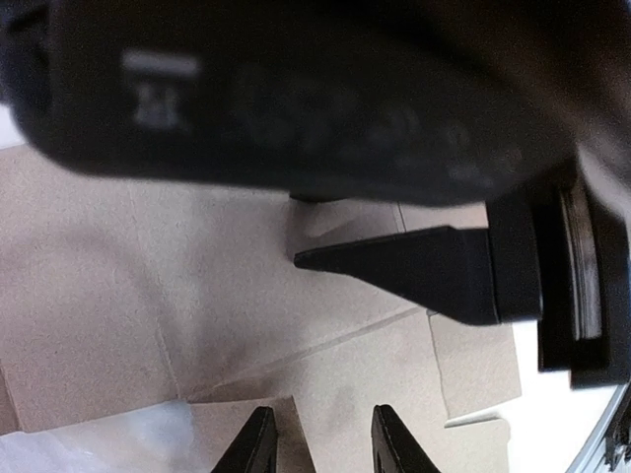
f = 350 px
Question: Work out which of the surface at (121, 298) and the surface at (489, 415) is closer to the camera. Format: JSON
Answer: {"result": "surface at (121, 298)"}

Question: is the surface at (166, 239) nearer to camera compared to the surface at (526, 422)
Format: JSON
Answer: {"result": true}

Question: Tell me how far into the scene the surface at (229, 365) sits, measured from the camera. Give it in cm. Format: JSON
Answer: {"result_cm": 11.5}

